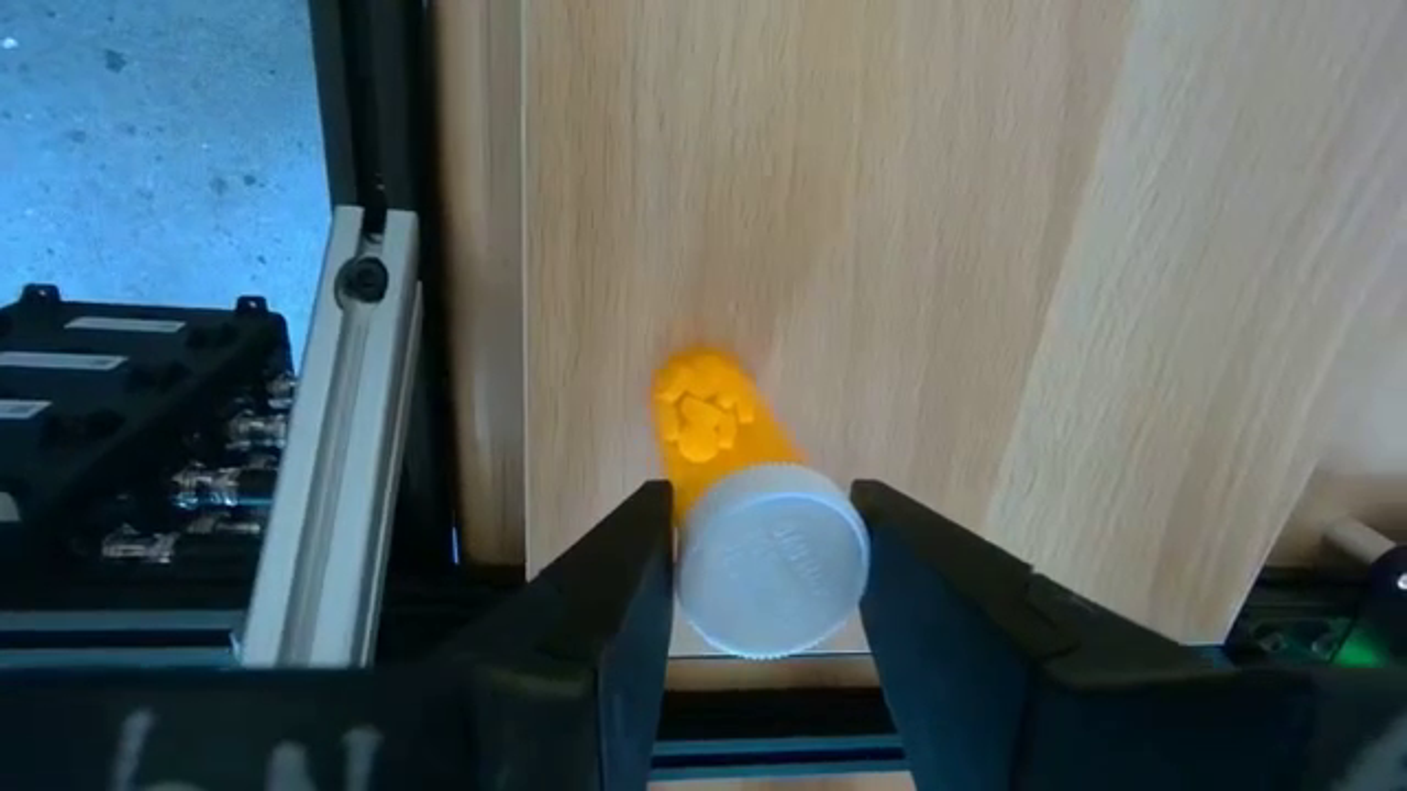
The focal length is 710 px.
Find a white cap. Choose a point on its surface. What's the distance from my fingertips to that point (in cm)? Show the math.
Where the fingertips would meet: at (769, 511), depth ≈ 10.9 cm
White cap: at (774, 556), depth ≈ 9.0 cm
Forward = object depth - fingertip depth = 9.0 - 10.9 = -1.9 cm
Right of the fingertips ≈ -0.1 cm
Down from the fingertips ≈ 0.3 cm
Distance = sqrt(forward^2 + right^2 + down^2) = sqrt((-1.9)^2 + (-0.1)^2 + 0.3^2) = 1.9 cm
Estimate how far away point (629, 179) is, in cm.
12.9
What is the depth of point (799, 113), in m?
0.13
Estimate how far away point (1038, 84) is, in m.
0.13
